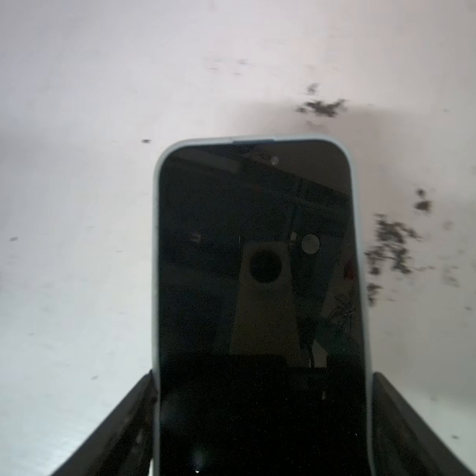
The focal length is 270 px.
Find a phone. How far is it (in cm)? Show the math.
Pixel: (263, 361)
Opposite edges: (154, 306), (366, 305)
Apparent size = √((366 - 154)² + (306 - 305)²) = 212 px
True size ≈ 7.1 cm
Depth = focal length × true size / apparent size = 270 × 7.1 / 212 = 9.0 cm
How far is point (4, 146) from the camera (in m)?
0.192
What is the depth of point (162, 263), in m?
0.092
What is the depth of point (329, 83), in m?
0.170
